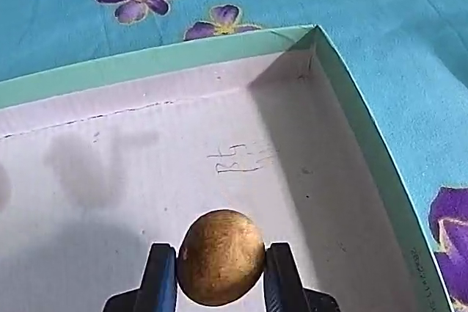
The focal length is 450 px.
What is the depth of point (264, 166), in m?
0.18
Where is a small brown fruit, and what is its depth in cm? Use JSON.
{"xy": [221, 258], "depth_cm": 10.9}
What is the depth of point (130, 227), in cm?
16.7
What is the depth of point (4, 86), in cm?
17.6
